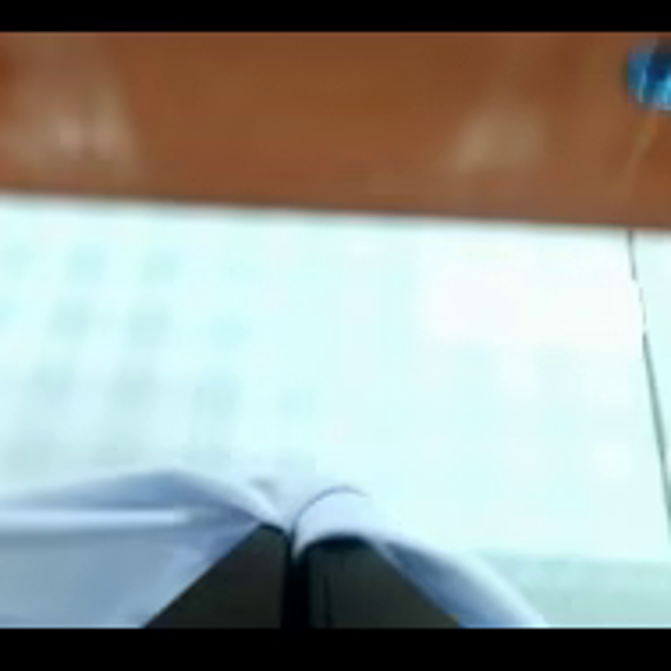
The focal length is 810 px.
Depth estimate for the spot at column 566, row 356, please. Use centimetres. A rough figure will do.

I'd estimate 76 cm.

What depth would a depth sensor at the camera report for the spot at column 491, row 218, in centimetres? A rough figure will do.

It's 84 cm away.

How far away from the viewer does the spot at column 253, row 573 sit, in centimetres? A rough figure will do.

I'd estimate 15 cm.

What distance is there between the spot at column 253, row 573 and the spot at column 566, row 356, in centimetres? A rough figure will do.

Around 65 cm, point to point.

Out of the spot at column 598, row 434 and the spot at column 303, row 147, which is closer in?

The nearer one is the spot at column 598, row 434.

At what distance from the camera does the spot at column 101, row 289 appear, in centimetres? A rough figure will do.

78 cm or so.

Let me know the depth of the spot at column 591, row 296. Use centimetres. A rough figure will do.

79 cm, roughly.

